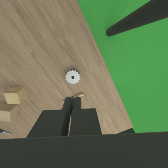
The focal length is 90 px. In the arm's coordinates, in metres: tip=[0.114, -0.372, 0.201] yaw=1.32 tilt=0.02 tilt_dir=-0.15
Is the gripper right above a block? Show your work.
Block: pixel (15, 95)
Going straight down, the gripper lands at: (78, 65)
Offset right in the image ≈ -0.184 m
Offset up in the image ≈ -0.072 m
Image right, in the arm's axes = (cos(yaw), sin(yaw)) = (cos(1.32), sin(1.32)) = (0.248, 0.969)
Image up, in the arm's axes = (-sin(yaw), cos(yaw)) = (-0.969, 0.248)
Move = offset right · image right + offset up · image up = -0.184 · (0.248, 0.969) + (-0.072) · (-0.969, 0.248) = (0.024, -0.196) m
Goal = tip + move = (0.114, -0.372) + (0.024, -0.196) = (0.138, -0.568) m
Length of the move = √(0.024² + (-0.196)²) = 0.197 m
Lined up (within 0.02 m)? 0.197 ≥ 0.02, so no
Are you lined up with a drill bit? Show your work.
Drill bit: pixel (79, 95)
Going straight down, the gripper lands at: (78, 65)
Offset right in the image ≈ 0.000 m
Offset up in the image ≈ -0.097 m
Image right, in the arm's axes = (cos(yaw), sin(yaw)) = (cos(1.32), sin(1.32)) = (0.248, 0.969)
Image up, in the arm's axes = (-sin(yaw), cos(yaw)) = (-0.969, 0.248)
Move = offset right · image right + offset up · image up = 0.000 · (0.248, 0.969) + (-0.097) · (-0.969, 0.248) = (0.094, -0.024) m
Goal = tip + move = (0.114, -0.372) + (0.094, -0.024) = (0.208, -0.396) m
Length of the move = √(0.094² + (-0.024)²) = 0.097 m
Lined up (within 0.02 m)? 0.097 ≥ 0.02, so no
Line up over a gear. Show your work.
Gear: pixel (72, 78)
Going straight down, the gripper lands at: (78, 65)
Offset right in the image ≈ -0.019 m
Offset up in the image ≈ -0.035 m
Image right, in the arm's axes = (cos(yaw), sin(yaw)) = (cos(1.32), sin(1.32)) = (0.248, 0.969)
Image up, in the arm's axes = (-sin(yaw), cos(yaw)) = (-0.969, 0.248)
Move = offset right · image right + offset up · image up = -0.019 · (0.248, 0.969) + (-0.035) · (-0.969, 0.248) = (0.029, -0.027) m
Goal = tip + move = (0.114, -0.372) + (0.029, -0.027) = (0.143, -0.399) m
Length of the move = √(0.029² + (-0.027)²) = 0.040 m
Lined up already (within 0.02 m)? 0.040 ≥ 0.02, so no
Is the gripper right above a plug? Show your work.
Plug: pixel (4, 132)
Going straight down, the gripper lands at: (78, 65)
Offset right in the image ≈ -0.306 m
Offset up in the image ≈ -0.252 m
Image right, in the arm's axes = (cos(yaw), sin(yaw)) = (cos(1.32), sin(1.32)) = (0.248, 0.969)
Image up, in the arm's axes = (-sin(yaw), cos(yaw)) = (-0.969, 0.248)
Move = offset right · image right + offset up · image up = -0.306 · (0.248, 0.969) + (-0.252) · (-0.969, 0.248) = (0.168, -0.359) m
Goal = tip + move = (0.114, -0.372) + (0.168, -0.359) = (0.282, -0.731) m
Length of the move = √(0.168² + (-0.359)²) = 0.396 m
Lined up (within 0.02 m)? 0.396 ≥ 0.02, so no
